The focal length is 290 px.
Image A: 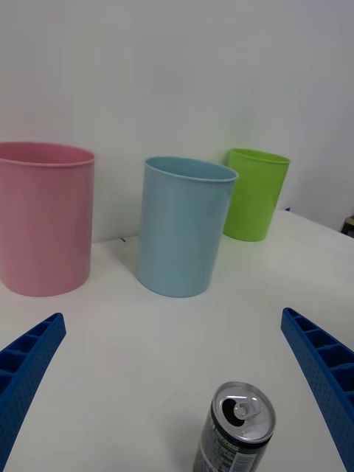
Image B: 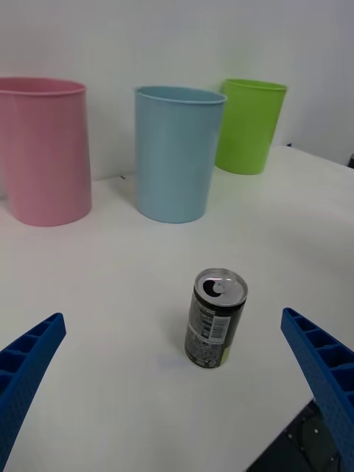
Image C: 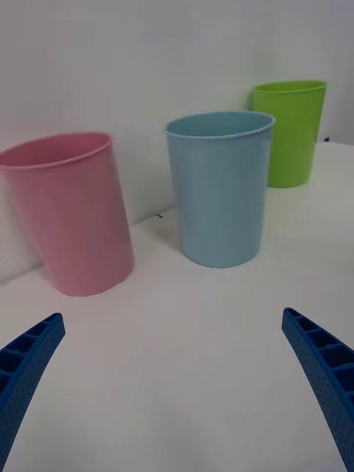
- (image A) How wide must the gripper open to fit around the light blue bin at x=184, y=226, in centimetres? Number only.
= 14.5
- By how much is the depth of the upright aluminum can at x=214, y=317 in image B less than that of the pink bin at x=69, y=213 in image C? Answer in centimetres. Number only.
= 12.6
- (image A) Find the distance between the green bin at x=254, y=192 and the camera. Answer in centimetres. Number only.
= 74.5
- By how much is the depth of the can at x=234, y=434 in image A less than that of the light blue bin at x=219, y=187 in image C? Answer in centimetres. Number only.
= 19.4
